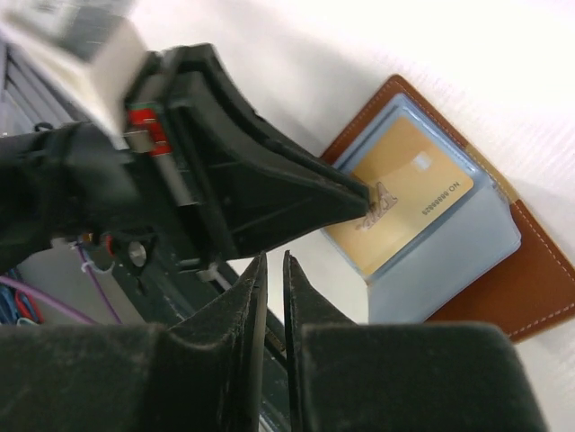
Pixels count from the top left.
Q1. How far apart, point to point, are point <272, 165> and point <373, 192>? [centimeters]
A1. About 7.4 centimeters.

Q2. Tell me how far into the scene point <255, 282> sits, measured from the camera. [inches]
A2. About 4.5 inches.

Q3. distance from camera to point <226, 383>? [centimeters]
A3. About 6.6 centimeters.

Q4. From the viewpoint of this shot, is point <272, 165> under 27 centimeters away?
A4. Yes.

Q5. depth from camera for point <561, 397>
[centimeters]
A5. About 18.6 centimeters.

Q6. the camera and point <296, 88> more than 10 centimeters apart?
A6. Yes.

